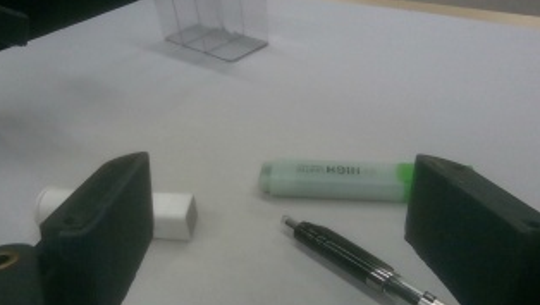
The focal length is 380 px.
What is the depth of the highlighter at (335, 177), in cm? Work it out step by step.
Actual size: about 2.2 cm
Opposite edges: (335, 197), (336, 161)
Size in pixels = sqrt((336 - 335)^2 + (197 - 161)^2) = 36 px
Distance = focal length * actual size / size in pixels = 380 * 2.2 / 36 = 23.2 cm
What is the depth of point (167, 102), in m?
0.337
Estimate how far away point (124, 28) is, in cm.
50.3
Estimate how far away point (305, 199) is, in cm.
22.5
